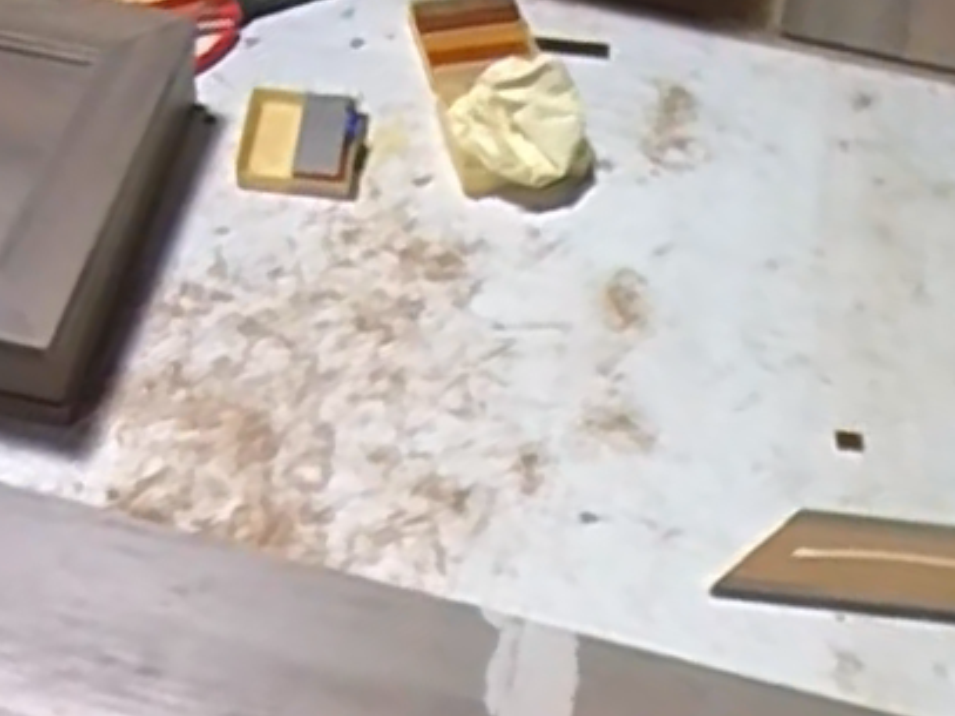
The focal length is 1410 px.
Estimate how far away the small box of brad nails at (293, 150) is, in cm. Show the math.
Edges: (237, 146), (366, 146)
Actual size ≈ 7.5 cm
Size in the image = 366 − 237 = 129 px
Distance = focal length × actual size ÷ size in the image = 1410 × 7.5 ÷ 129 = 82.0 cm
